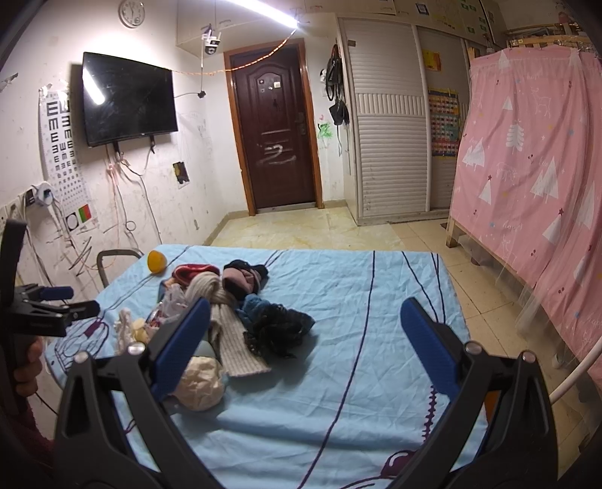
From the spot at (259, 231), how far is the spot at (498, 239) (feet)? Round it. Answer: 7 ft
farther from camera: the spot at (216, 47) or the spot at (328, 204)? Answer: The spot at (328, 204)
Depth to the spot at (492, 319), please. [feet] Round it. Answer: 3 ft
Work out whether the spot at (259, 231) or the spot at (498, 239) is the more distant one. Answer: The spot at (259, 231)
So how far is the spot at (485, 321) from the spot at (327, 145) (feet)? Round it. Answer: 7 ft
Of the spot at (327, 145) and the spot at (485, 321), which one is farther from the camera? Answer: The spot at (327, 145)
